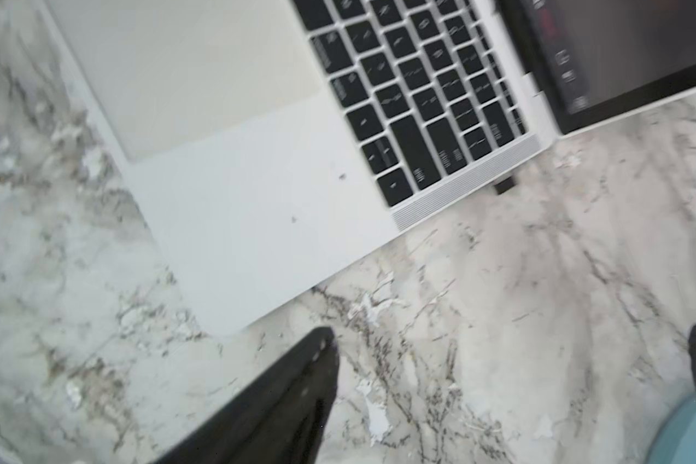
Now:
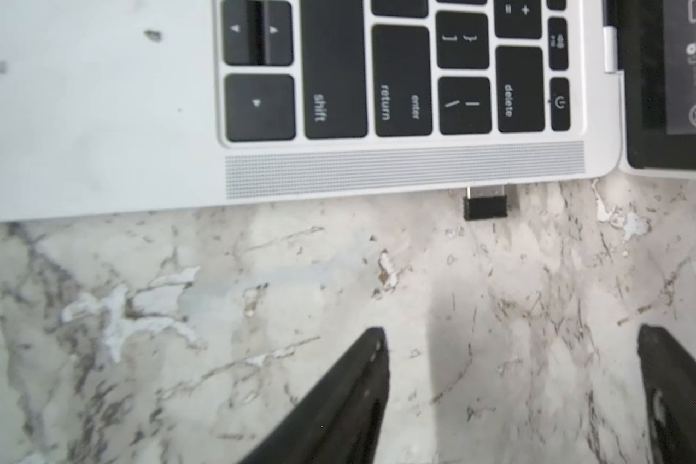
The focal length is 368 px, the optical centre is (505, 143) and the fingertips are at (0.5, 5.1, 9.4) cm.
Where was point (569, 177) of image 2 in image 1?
[535, 154]
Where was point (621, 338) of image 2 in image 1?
[589, 218]
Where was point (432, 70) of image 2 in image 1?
[456, 134]
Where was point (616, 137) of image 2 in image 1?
[550, 124]
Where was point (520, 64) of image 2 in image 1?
[494, 112]
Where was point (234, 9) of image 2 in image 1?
[367, 149]
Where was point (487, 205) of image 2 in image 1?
[504, 184]
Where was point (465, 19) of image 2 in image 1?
[462, 104]
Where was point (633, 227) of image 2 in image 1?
[575, 162]
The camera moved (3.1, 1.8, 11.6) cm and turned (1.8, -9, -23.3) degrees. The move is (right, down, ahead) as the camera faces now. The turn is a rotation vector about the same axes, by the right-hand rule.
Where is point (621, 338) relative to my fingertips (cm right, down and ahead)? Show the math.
Same point in image 1: (589, 218)
Lens distortion: small
With the camera's turn undone = (589, 218) rotated by (-1.8, 9, 23.3) degrees = (610, 274)
Shift in y = 274 - 338 = -64 px
Pixels from centre = 274 - 143 = 131 px
Depth = (focal length · move down - pixels from centre · move ahead) / shift = (368 · 1.8 - 131 · 11.6) / (-64) = (662.4 - 1519.6) / (-64) = -857.2 / (-64) = 13.4 cm
Right of the camera ≈ 4.2 cm
Down from the camera ≈ 6.6 cm
Offset = (right, down, depth) - fingertips = (4.2, 6.6, 13.4) - (0.5, 5.1, 9.4) = (3.7, 1.5, 4.0) cm
Is that point where the fingertips would close? no
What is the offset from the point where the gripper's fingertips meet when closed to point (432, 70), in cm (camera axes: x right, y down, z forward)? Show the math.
Same point in image 1: (456, 134)
Lens distortion: small
With the camera's turn undone = (456, 134) rotated by (-1.8, 9, 23.3) degrees = (518, 138)
Shift in x = 518 - 432 = 86 px
Pixels from centre = 518 - 505 = 13 px
Depth = (focal length · move right - pixels from centre · move ahead) / shift = (368 · 3.1 - 13 · 11.6) / 86 = (1140.8 - 150.8) / 86 = 990 / 86 = 11.5 cm
Right of the camera ≈ -2.3 cm
Down from the camera ≈ -2.1 cm
Offset = (right, down, depth) - fingertips = (-2.3, -2.1, 11.5) - (0.5, 5.1, 9.4) = (-2.8, -7.2, 2.1) cm
Is that point where the fingertips would close? no
